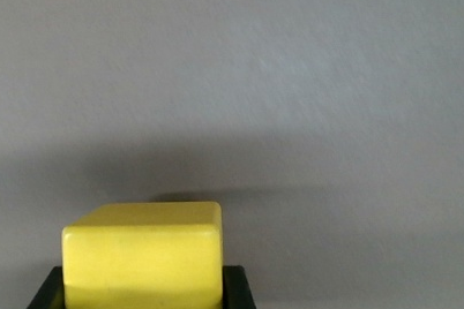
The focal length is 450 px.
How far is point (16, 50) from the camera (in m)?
0.20
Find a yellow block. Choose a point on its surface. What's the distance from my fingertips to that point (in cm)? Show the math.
Where the fingertips would meet: pixel (147, 287), depth ≈ 16.4 cm
Yellow block: pixel (142, 262), depth ≈ 13.4 cm
Ahead = object depth - fingertip depth = 13.4 - 16.4 = -3.0 cm
Right of the fingertips ≈ 0.0 cm
Down from the fingertips ≈ -1.8 cm
Straight-line distance = √(ahead² + right² + down²) = √((-3.0)² + 0.0² + (-1.8)²) = 3.5 cm
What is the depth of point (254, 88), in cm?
19.2
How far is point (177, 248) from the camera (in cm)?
13.4
